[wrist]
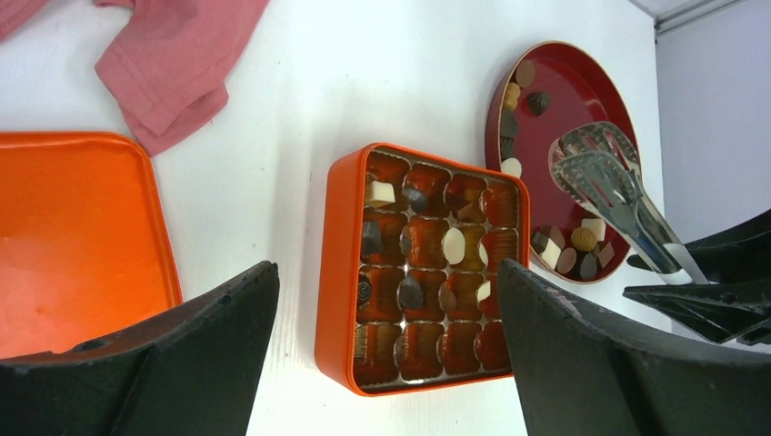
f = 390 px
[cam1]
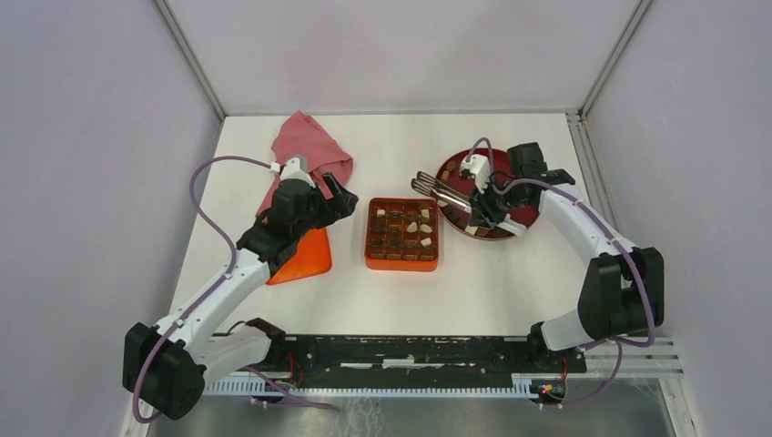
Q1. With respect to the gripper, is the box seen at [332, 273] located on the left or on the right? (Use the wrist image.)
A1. left

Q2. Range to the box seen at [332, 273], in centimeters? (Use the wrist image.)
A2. 29.9 cm

